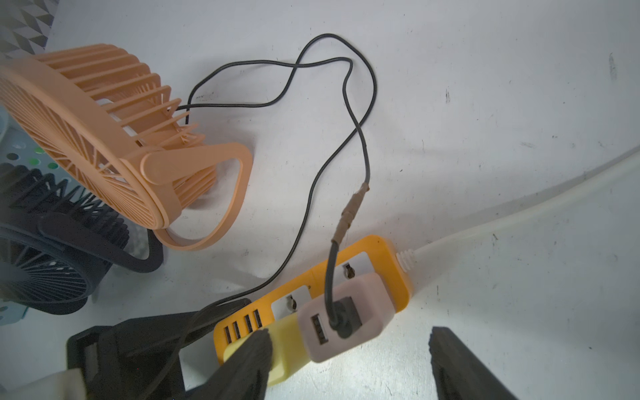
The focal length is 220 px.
Q1. Checking: how far is pixel (501, 345) from my camera right now (centimetres)? A rough figure will do.
A1. 14

Q2. Checking: how far is pixel (152, 358) from my camera right now (centimetres)? A rough figure will do.
A2. 16

Q3. Checking: how far is the orange desk fan @ (104, 138) from my camera right now (centimetres)? A rough figure will do.
A3. 13

Q4. Checking: how far is pixel (438, 210) from my camera right now (centimetres)? A rough figure will do.
A4. 17

